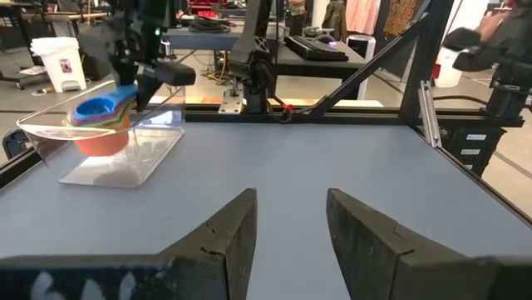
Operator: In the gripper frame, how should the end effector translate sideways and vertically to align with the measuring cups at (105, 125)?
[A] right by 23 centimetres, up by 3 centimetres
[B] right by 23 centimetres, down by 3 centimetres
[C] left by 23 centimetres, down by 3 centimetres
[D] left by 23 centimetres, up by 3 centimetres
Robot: [C]
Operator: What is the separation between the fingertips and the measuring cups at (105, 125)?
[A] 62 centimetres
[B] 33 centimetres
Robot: [B]
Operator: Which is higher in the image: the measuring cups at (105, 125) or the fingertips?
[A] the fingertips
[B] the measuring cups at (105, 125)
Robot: [B]
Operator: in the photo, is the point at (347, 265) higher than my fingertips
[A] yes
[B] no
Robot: [B]
